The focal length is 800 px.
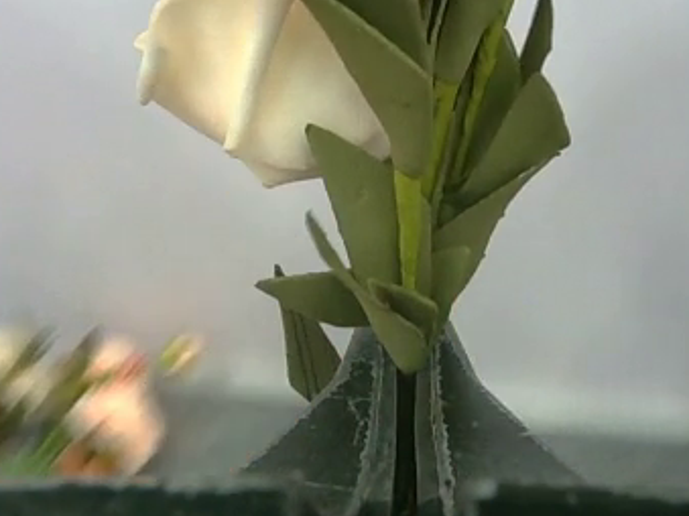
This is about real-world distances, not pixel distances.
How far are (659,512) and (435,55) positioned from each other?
8.2cm

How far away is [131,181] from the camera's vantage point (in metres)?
0.619

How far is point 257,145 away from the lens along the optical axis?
0.108m

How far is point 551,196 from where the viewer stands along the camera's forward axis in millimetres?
557

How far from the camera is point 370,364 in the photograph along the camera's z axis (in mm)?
118

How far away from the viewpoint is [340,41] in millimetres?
95

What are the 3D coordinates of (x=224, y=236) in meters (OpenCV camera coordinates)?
(-0.093, -0.017, 0.639)

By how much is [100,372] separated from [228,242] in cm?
15.1

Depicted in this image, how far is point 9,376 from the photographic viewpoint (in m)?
0.637

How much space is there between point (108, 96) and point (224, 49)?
495 mm

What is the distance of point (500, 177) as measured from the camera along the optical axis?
121 millimetres

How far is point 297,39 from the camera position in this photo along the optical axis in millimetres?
103

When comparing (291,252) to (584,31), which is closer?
(584,31)

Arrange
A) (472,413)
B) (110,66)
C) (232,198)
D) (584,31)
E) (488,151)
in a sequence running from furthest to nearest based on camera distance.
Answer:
1. (232,198)
2. (110,66)
3. (584,31)
4. (488,151)
5. (472,413)

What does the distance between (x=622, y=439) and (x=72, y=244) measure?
49.0 cm

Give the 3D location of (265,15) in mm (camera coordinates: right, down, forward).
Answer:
(-10, -30, 99)

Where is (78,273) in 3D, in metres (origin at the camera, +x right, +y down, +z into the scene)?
(-0.224, 0.012, 0.698)

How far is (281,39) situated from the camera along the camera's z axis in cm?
10.3

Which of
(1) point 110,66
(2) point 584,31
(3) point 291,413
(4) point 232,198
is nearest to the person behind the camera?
(2) point 584,31

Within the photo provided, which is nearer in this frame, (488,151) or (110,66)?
(488,151)

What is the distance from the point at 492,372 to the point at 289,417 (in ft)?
0.593

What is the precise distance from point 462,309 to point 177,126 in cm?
26.4

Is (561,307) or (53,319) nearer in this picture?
(561,307)
